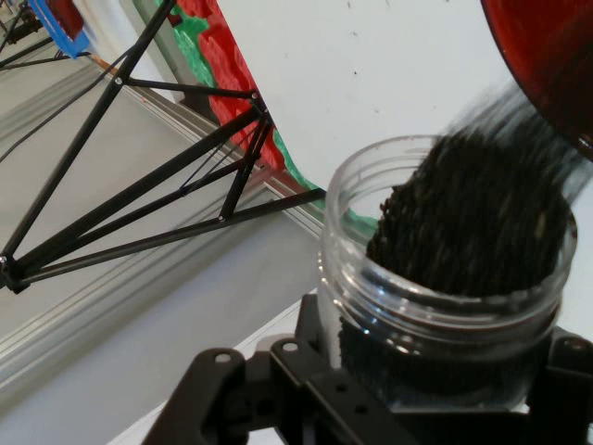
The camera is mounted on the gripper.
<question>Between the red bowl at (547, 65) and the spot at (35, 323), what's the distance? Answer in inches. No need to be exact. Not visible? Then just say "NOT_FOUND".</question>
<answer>42</answer>
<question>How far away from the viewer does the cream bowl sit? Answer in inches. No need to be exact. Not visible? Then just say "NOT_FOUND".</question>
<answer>NOT_FOUND</answer>
